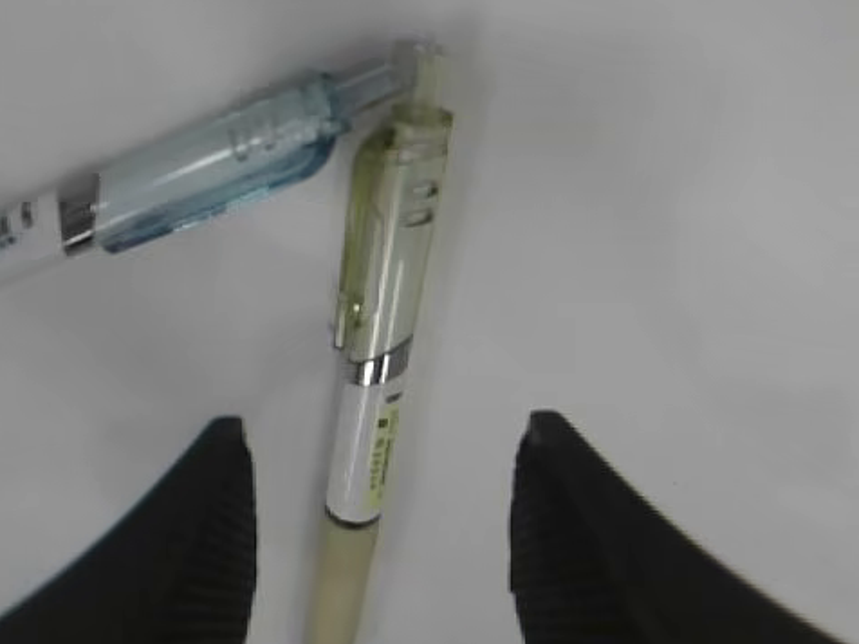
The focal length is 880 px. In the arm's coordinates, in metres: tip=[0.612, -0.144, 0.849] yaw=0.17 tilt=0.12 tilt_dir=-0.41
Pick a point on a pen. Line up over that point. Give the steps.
Pen: at (397, 170)
Where the gripper would land: (349, 270)
Error right in the picture ≈ 0.008 m
Error up in the picture ≈ 0.019 m
Picture right, in the arm's axes = (cos(yaw), sin(yaw)) = (cos(0.17), sin(0.17)) = (0.986, 0.169)
Picture up, in the arm's axes = (-sin(yaw), cos(yaw)) = (-0.169, 0.986)
Move = error right · picture right + error up · picture up = 0.008 · (0.986, 0.169) + 0.019 · (-0.169, 0.986) = (0.005, 0.020) m
Goal = tip + move = (0.612, -0.144) + (0.005, 0.020) = (0.617, -0.124) m
Length of the move = √(0.005² + 0.020²) = 0.021 m
Lined up before moving (within 0.02 m)? 0.021 ≥ 0.02, so no
